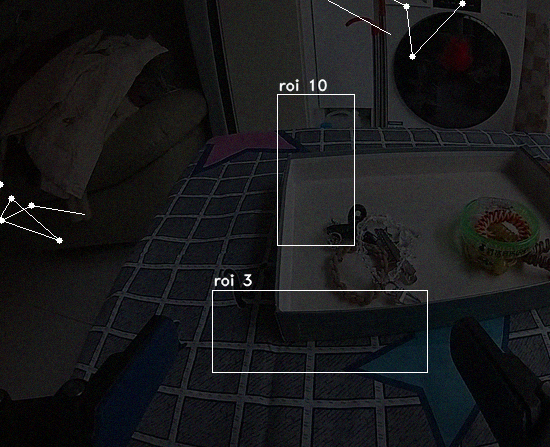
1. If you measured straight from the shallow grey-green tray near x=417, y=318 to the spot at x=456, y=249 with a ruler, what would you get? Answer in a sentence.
Between the shallow grey-green tray near x=417, y=318 and the spot at x=456, y=249, the distance is 3.8 inches.
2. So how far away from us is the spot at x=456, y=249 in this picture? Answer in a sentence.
The spot at x=456, y=249 has a depth from the camera of 9.9 inches.
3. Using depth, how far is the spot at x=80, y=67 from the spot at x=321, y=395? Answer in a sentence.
Going straight from the spot at x=80, y=67 to the spot at x=321, y=395 covers 45.4 inches.
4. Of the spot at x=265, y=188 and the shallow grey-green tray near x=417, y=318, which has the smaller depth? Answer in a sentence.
Of the spot at x=265, y=188 and the shallow grey-green tray near x=417, y=318, the camera is closer to the shallow grey-green tray near x=417, y=318.
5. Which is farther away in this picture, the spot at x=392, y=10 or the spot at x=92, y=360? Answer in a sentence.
Checking the spot at x=392, y=10 against the spot at x=92, y=360, the farther from the camera turns out to be the spot at x=392, y=10.
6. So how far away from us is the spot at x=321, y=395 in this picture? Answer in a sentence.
In camera coordinates, the spot at x=321, y=395 has a depth of 7.1 inches.
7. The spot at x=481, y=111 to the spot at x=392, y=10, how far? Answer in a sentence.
The direct distance between the spot at x=481, y=111 and the spot at x=392, y=10 works out to 21.7 inches.
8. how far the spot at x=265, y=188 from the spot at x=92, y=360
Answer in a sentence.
The spot at x=265, y=188 and the spot at x=92, y=360 are 10.1 inches apart.
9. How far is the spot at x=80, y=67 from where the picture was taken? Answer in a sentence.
Seen from the camera, the spot at x=80, y=67 lies at a depth of 34.3 inches.
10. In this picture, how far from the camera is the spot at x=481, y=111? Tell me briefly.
The spot at x=481, y=111 is at a depth of 43.5 inches.
